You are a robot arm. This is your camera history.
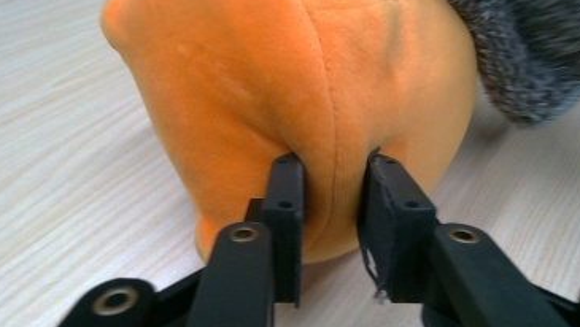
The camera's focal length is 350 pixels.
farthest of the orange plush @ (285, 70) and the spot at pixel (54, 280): The spot at pixel (54, 280)
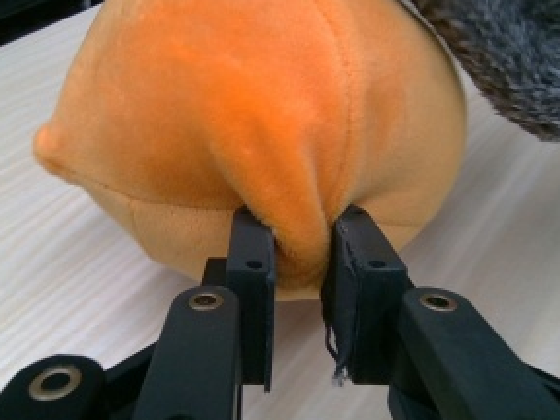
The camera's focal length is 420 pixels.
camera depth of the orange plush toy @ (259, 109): 8.3 cm
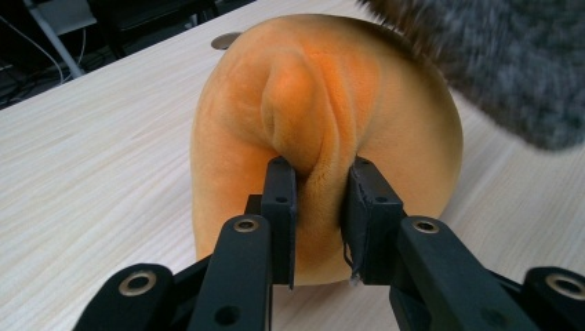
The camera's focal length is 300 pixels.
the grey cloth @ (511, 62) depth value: 10.7 cm
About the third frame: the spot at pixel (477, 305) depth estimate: 4.8 cm
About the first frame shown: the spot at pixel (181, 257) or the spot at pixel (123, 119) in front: The spot at pixel (181, 257)
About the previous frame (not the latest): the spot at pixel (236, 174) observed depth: 8.7 cm
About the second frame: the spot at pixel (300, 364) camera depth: 15.6 cm
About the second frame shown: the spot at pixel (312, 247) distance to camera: 9.3 cm
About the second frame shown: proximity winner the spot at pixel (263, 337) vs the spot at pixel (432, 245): The spot at pixel (263, 337)
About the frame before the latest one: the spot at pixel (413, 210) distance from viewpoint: 11.9 cm
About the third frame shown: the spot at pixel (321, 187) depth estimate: 9.2 cm
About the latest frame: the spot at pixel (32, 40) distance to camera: 165.1 cm
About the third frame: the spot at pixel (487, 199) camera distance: 18.9 cm
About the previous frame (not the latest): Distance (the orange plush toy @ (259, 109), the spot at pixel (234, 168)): 1.3 cm
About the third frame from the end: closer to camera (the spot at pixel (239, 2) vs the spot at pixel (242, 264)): The spot at pixel (242, 264)
